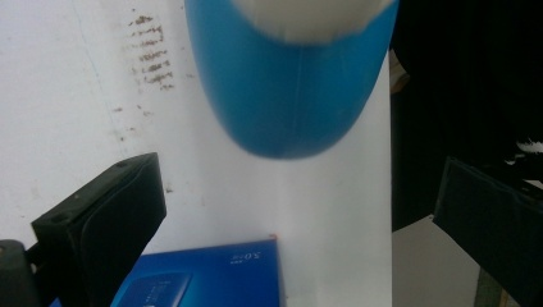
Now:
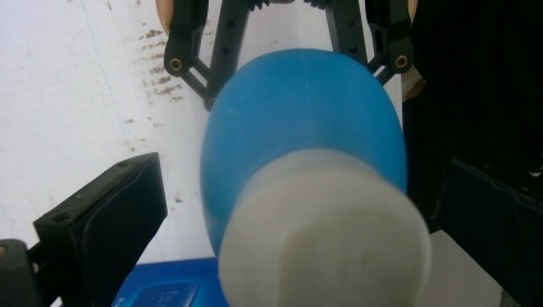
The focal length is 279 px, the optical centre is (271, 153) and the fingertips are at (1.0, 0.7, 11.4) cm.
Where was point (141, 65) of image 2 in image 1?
[130, 52]
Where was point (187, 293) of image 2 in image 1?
[180, 283]
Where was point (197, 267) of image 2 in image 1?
[190, 258]
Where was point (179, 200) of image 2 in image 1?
[170, 190]
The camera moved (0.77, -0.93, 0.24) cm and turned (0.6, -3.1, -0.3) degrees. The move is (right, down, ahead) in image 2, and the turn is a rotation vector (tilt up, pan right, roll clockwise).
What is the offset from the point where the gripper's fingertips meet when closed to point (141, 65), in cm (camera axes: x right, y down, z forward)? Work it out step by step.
Match in image 1: (130, 52)
Lens distortion: small
Without the rotation = (130, 52) rotated by (-0.6, 3.1, 0.3) degrees = (149, 57)
Parallax in x = 149 - 141 = 8 px, too small to triangulate
Depth by eye ≈ 28.3 cm
Right of the camera = (x - centre x) · depth / focal length = (141 - 271) · 28.3 / 279 = -13.2 cm
Down from the camera = (y - centre y) · depth / focal length = (65 - 153) · 28.3 / 279 = -8.9 cm
Offset = (right, down, depth) - fingertips = (-13.2, -8.9, 28.3) - (1.0, 0.7, 11.4) = (-14.2, -9.6, 16.9) cm
Between the fingers? no
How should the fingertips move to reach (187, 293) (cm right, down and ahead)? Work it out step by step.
Match in image 1: (180, 283)
Lens distortion: small
Without the rotation = (180, 283) rotated by (-0.6, 3.1, 0.3) degrees = (195, 284)
Parallax in y = 284 - 293 = -9 px, too small to triangulate
Depth by eye ≈ 28.7 cm
Right of the camera = (x - centre x) · depth / focal length = (187 - 271) · 28.7 / 279 = -8.6 cm
Down from the camera = (y - centre y) · depth / focal length = (293 - 153) · 28.7 / 279 = 14.4 cm
Offset = (right, down, depth) - fingertips = (-8.6, 14.4, 28.7) - (1.0, 0.7, 11.4) = (-9.6, 13.7, 17.3) cm
Between the fingers? no
